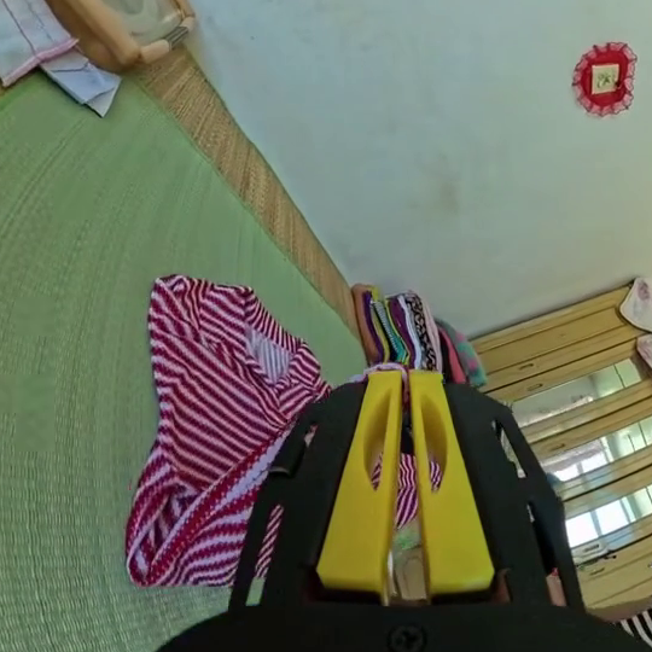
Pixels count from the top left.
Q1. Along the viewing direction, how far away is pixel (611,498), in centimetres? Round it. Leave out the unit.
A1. 133

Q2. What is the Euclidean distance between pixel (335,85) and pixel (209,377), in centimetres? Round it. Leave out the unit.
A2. 74

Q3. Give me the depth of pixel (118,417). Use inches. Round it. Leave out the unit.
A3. 13

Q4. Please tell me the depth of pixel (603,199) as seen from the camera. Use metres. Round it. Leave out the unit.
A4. 1.11

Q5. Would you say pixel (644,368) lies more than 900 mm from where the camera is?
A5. yep

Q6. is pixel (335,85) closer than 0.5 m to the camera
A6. nope

